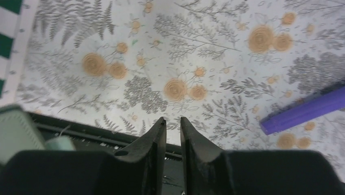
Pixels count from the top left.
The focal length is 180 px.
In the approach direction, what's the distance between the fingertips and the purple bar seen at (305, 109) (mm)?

109 mm.

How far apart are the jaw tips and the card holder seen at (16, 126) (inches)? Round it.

4 in.

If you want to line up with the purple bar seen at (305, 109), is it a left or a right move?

Right.

